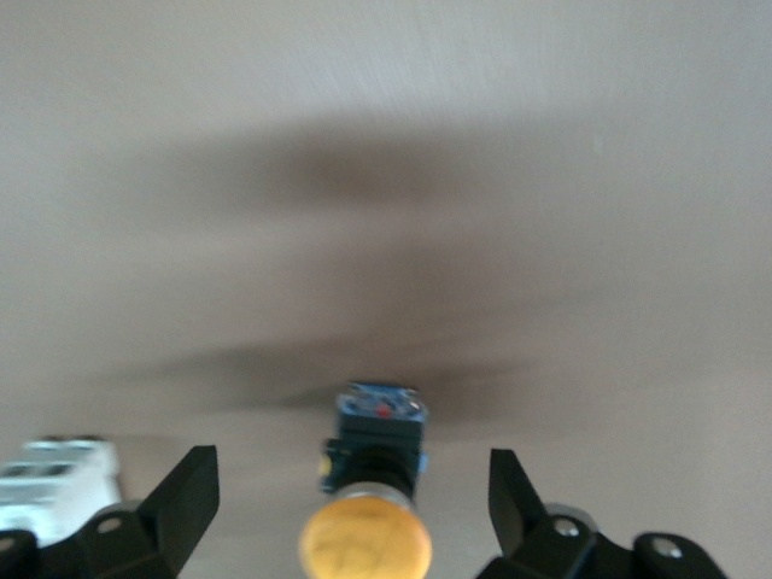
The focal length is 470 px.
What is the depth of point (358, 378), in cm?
21.0
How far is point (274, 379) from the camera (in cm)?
21.0
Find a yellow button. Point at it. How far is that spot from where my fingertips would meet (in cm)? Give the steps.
Where the fingertips would meet: pixel (358, 461), depth ≈ 16.4 cm
Yellow button: pixel (360, 537), depth ≈ 14.0 cm
Forward = object depth - fingertip depth = 14.0 - 16.4 = -2.4 cm
Right of the fingertips ≈ 0.2 cm
Down from the fingertips ≈ 1.5 cm
Straight-line distance = √(forward² + right² + down²) = √((-2.4)² + 0.2² + 1.5²) = 2.8 cm
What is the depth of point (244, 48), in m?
0.166
